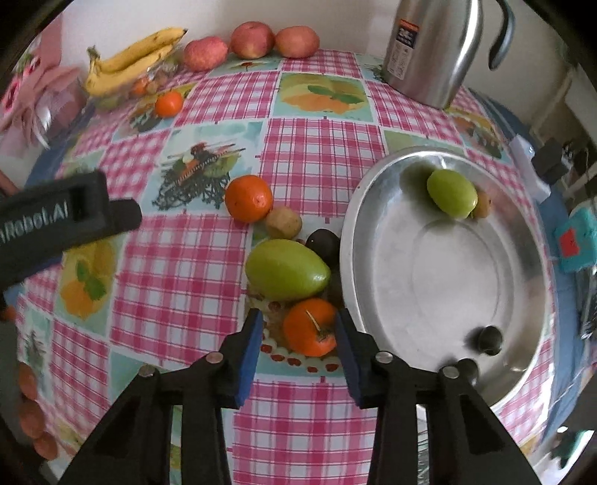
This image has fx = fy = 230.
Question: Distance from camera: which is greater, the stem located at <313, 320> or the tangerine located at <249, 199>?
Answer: tangerine

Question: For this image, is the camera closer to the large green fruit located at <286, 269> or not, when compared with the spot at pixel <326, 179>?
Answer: Yes.

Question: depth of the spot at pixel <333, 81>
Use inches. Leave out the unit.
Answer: 9.4

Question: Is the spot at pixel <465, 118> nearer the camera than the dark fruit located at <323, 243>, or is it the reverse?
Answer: dark fruit located at <323, 243>

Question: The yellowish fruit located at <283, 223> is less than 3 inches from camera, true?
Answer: No.

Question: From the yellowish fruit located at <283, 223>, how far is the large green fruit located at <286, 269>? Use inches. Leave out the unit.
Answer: 1.5

